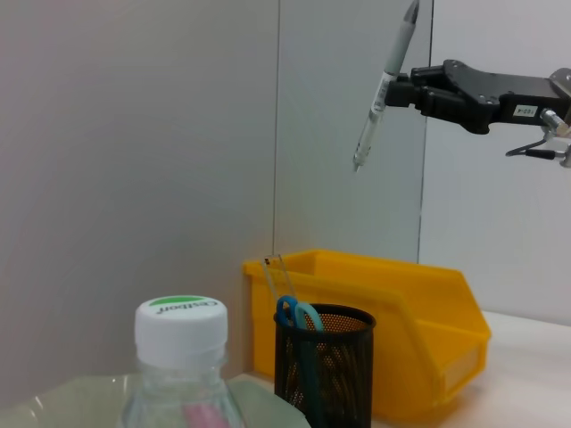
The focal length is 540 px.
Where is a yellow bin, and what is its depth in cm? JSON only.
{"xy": [433, 333], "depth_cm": 58.1}
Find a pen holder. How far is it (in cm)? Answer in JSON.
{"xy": [324, 367], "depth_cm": 41.4}
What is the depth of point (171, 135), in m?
0.48
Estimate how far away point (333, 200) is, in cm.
70.9
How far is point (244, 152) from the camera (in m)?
0.56
